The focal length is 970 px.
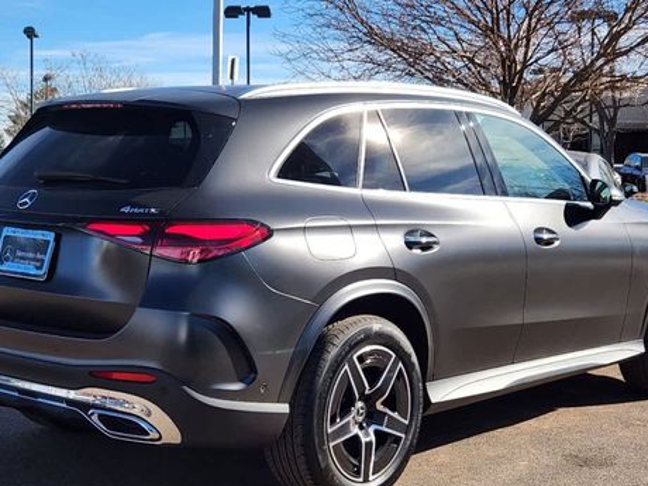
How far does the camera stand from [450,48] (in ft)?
50.0

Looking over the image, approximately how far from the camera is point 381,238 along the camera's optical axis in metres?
4.15

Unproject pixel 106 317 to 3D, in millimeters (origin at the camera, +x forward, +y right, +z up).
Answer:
(3685, -824, -283)

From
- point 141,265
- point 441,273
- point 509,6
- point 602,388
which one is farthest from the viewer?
point 509,6

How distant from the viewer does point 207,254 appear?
142 inches

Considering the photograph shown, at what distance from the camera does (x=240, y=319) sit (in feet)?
11.9

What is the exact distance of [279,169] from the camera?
3974 millimetres

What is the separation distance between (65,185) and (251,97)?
0.85 m

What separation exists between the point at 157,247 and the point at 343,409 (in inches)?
42.1

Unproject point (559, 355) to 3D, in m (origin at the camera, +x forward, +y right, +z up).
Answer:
(5.21, 1.27, -0.60)

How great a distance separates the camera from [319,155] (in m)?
4.17

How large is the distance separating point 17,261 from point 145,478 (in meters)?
1.24

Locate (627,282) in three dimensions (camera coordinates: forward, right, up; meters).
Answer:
(5.57, 1.74, -0.23)

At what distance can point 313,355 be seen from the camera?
3.88 m

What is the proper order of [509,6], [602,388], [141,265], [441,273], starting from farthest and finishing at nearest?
[509,6], [602,388], [441,273], [141,265]

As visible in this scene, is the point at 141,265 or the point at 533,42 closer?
the point at 141,265

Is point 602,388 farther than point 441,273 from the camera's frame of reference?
Yes

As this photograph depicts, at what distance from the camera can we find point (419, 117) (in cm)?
474

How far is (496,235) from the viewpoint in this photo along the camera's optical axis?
472 cm

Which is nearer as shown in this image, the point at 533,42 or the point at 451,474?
the point at 451,474

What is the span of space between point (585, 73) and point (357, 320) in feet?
39.3

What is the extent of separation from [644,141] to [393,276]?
2277 inches

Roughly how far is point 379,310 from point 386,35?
38.4 feet
